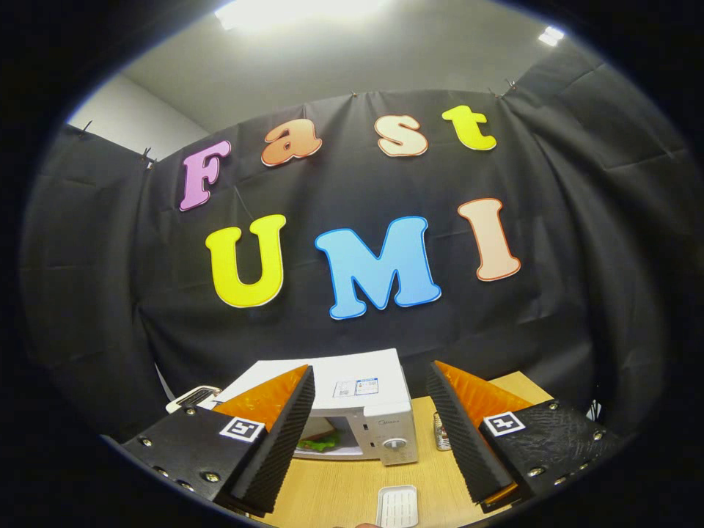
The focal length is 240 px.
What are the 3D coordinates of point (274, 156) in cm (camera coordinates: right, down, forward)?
(-28.2, -43.4, 72.4)

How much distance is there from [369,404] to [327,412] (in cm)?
8.0

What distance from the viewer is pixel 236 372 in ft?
2.230

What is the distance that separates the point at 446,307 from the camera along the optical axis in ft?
2.179

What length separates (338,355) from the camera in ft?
2.249

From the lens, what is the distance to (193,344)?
2.204 ft

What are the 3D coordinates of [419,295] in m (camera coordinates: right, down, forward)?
(0.202, 0.106, 0.673)

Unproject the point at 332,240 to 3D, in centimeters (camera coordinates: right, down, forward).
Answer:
(-5.9, -7.9, 70.2)

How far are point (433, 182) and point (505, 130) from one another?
0.484 metres

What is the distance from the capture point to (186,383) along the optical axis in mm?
582

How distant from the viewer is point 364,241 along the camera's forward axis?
69.8 cm

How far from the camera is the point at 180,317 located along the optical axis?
2.206ft

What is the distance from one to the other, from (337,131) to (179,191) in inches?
27.51

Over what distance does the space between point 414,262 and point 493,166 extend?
1.687ft

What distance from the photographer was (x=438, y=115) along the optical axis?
2.289 feet

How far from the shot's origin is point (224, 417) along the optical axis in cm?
6.5

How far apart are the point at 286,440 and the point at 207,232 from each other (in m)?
0.841

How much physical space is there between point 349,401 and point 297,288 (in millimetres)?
433
